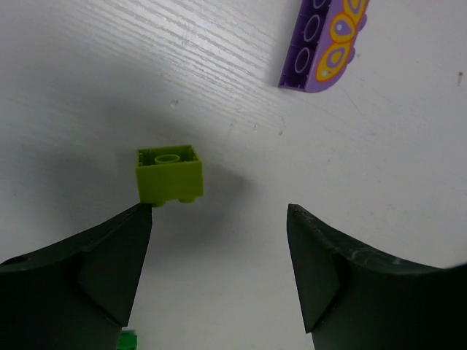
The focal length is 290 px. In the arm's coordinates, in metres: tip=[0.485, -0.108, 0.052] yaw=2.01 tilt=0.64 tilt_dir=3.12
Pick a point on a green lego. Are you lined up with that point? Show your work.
Green lego: at (169, 171)
Spot straight below the gripper: (203, 189)
Error right in the image ~ -0.022 m
Error up in the image ~ 0.023 m
Image right, in the arm's axes = (cos(yaw), sin(yaw)) = (cos(2.01), sin(2.01)) = (-0.425, 0.905)
Image up, in the arm's axes = (-sin(yaw), cos(yaw)) = (-0.905, -0.425)
Move = error right * image right + error up * image up = -0.022 * (-0.425, 0.905) + 0.023 * (-0.905, -0.425) = (-0.011, -0.030) m
Goal = tip + move = (0.485, -0.108) + (-0.011, -0.030) = (0.474, -0.138) m
Distance to move = sqrt((-0.011)**2 + (-0.030)**2) = 0.032 m
Lined up (within 0.02 m)? 0.032 >= 0.02, so no
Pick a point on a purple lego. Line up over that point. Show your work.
Purple lego: at (322, 50)
Spot straight below the gripper: (203, 189)
Error right in the image ~ 0.052 m
Error up in the image ~ 0.077 m
Image right, in the arm's axes = (cos(yaw), sin(yaw)) = (cos(2.01), sin(2.01)) = (-0.425, 0.905)
Image up, in the arm's axes = (-sin(yaw), cos(yaw)) = (-0.905, -0.425)
Move = error right * image right + error up * image up = 0.052 * (-0.425, 0.905) + 0.077 * (-0.905, -0.425) = (-0.092, 0.014) m
Goal = tip + move = (0.485, -0.108) + (-0.092, 0.014) = (0.393, -0.094) m
Distance to move = sqrt((-0.092)**2 + 0.014**2) = 0.093 m
Lined up already (within 0.02 m)? 0.093 >= 0.02, so no
